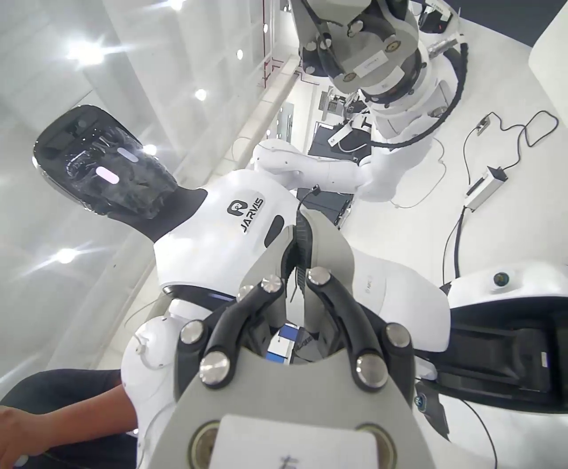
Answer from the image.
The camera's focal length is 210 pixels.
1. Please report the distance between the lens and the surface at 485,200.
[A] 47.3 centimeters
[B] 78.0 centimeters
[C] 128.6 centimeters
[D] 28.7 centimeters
C
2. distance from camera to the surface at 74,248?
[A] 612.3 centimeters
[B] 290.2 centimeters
B
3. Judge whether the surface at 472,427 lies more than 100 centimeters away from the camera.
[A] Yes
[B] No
B
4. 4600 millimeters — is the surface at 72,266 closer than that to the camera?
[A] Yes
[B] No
A
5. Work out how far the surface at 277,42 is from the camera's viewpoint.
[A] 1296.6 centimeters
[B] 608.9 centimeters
B
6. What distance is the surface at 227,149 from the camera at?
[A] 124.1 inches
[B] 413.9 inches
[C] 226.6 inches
C
